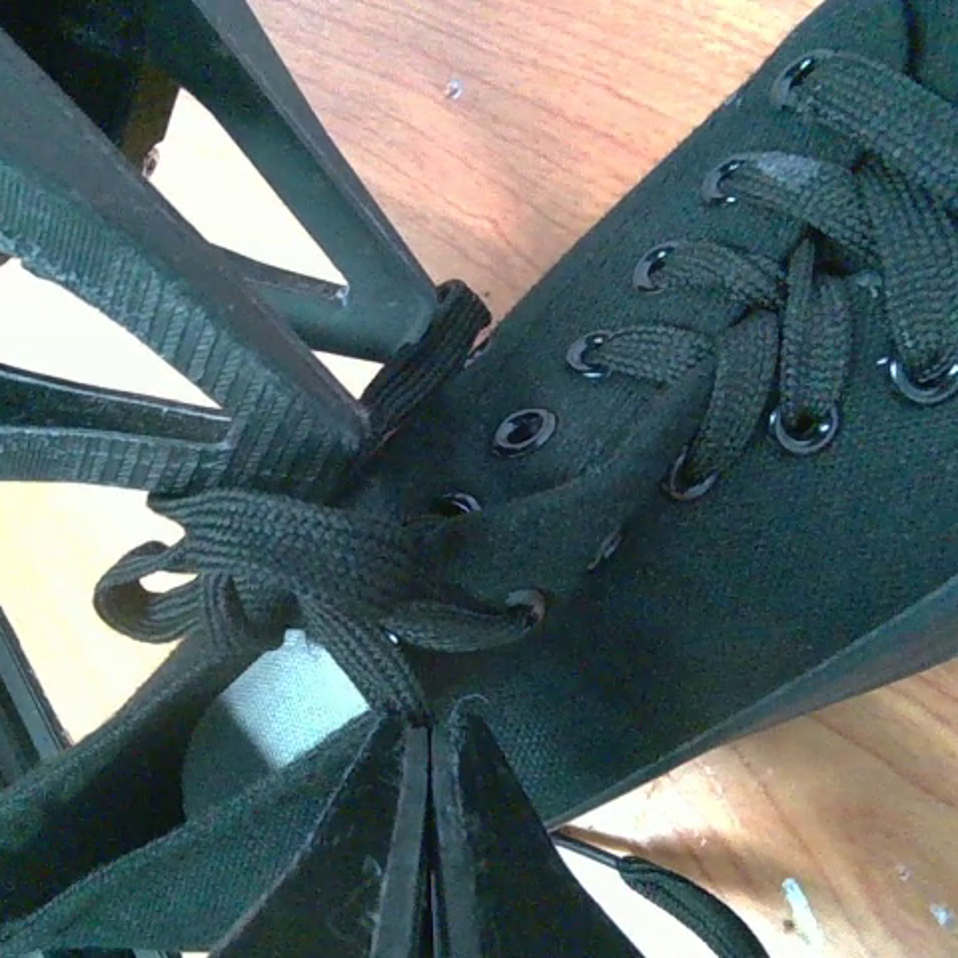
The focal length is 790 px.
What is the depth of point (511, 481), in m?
0.11
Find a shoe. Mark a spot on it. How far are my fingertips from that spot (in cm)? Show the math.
Where the fingertips would meet: pixel (428, 754), depth: about 9.5 cm
Shoe: pixel (735, 479), depth: about 10.7 cm
Ahead = object depth - fingertip depth = 10.7 - 9.5 = 1.2 cm
Right of the fingertips: about 4.2 cm
Down from the fingertips: about -3.4 cm
Total distance = sqrt(ahead^2 + right^2 + down^2) = sqrt(1.2^2 + 4.2^2 + (-3.4)^2) = 5.5 cm
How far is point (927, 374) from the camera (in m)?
0.10
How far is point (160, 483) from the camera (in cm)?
10.1
